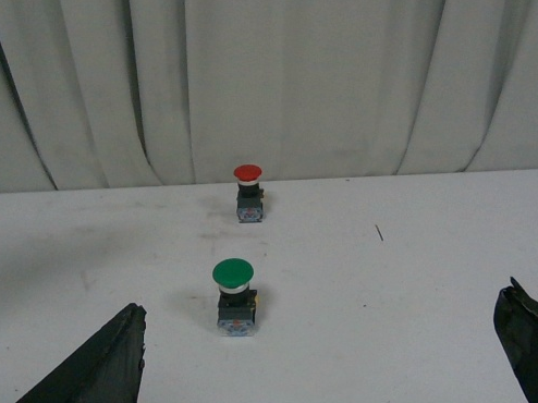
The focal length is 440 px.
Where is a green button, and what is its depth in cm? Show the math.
Location: (232, 272)
Endpoints: (212, 273), (253, 273)
Apparent size = 253 − 212 = 41 px
Actual size ≈ 3.7 cm
Distance from the camera = focal length × actual size ÷ apparent size = 440 × 3.7 ÷ 41 = 39.7 cm
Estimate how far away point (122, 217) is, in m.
0.629
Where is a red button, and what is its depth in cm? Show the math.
Location: (247, 172)
Endpoints: (234, 173), (261, 173)
Apparent size = 261 − 234 = 27 px
Actual size ≈ 3.6 cm
Distance from the camera = focal length × actual size ÷ apparent size = 440 × 3.6 ÷ 27 = 58.7 cm
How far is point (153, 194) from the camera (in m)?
0.682
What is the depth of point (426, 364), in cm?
39.8
